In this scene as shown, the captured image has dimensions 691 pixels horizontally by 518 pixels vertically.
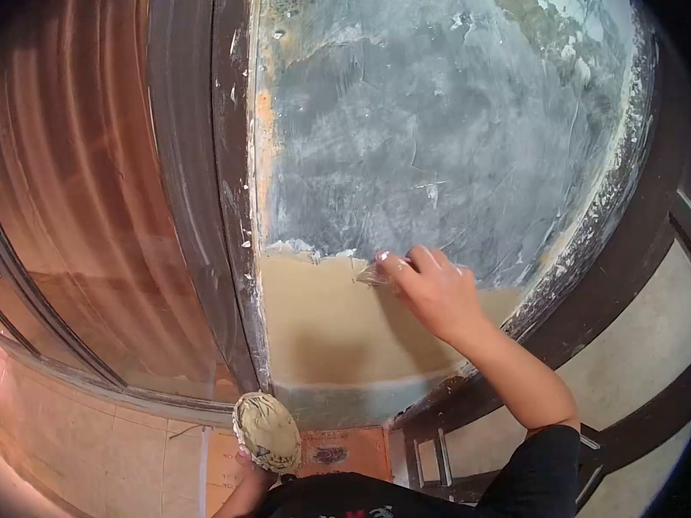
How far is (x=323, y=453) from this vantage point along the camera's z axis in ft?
3.751

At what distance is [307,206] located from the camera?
30.0cm

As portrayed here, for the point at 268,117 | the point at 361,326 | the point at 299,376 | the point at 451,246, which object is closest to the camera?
the point at 268,117

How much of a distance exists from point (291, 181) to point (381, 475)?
1.485 m

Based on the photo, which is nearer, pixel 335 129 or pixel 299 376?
pixel 335 129

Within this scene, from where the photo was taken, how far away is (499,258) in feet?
1.346

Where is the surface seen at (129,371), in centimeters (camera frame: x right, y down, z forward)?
(-133.5, 71.3, 113.5)

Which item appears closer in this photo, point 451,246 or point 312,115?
point 312,115

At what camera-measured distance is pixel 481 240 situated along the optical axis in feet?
1.227

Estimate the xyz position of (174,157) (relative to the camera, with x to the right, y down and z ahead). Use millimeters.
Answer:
(-190, -117, 239)

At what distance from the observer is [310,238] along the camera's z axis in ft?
1.099

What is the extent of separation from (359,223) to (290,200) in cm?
9.0

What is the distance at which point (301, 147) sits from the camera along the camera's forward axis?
25.2cm

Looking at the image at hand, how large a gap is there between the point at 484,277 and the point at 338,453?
1263mm

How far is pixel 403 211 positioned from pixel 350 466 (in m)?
1.408

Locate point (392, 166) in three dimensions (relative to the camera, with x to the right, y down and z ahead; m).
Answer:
(0.054, -0.102, 0.278)

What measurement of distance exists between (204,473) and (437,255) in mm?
1506

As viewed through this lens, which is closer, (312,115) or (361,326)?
(312,115)

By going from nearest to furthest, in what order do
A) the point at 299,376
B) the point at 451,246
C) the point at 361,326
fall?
the point at 451,246 → the point at 361,326 → the point at 299,376

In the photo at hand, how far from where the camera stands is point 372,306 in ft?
1.467

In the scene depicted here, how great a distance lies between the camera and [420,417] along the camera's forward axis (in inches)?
39.26

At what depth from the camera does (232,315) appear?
442mm

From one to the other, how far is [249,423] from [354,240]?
326mm
